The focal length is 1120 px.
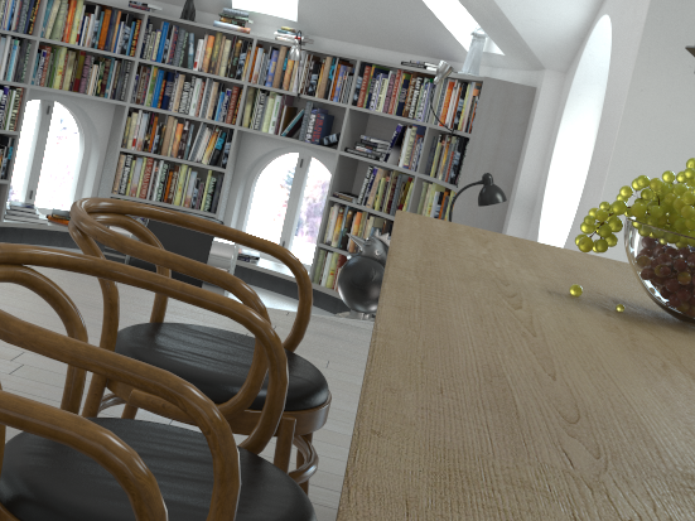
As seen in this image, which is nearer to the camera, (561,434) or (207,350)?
(561,434)

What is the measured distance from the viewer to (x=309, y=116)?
362 inches

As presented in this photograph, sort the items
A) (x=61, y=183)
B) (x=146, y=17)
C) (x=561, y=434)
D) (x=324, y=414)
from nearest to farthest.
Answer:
(x=561, y=434) < (x=324, y=414) < (x=146, y=17) < (x=61, y=183)

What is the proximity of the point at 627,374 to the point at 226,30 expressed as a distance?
8.15 m

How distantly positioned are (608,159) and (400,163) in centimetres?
378

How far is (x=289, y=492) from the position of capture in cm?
162

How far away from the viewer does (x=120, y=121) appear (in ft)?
30.2

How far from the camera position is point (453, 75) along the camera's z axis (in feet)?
26.7

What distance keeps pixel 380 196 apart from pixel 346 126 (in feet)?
2.20

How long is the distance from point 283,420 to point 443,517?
1361 millimetres

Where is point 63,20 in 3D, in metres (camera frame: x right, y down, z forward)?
(-2.26, -1.90, 8.65)

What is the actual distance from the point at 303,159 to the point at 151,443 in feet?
26.5

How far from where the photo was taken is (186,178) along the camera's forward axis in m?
9.42

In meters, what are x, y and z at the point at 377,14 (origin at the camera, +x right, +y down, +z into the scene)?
(0.24, -1.95, 8.81)

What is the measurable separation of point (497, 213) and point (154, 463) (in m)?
6.10

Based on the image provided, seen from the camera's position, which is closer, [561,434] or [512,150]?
[561,434]

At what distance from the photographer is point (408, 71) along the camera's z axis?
29.5ft

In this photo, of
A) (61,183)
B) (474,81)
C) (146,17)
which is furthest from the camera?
(61,183)

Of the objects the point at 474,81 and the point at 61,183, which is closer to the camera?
the point at 474,81

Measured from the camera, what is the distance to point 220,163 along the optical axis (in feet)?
31.7

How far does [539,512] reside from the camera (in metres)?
0.83

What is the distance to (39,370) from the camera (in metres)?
3.51

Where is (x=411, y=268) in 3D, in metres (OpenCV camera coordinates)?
(0.11, 0.01, 1.90)
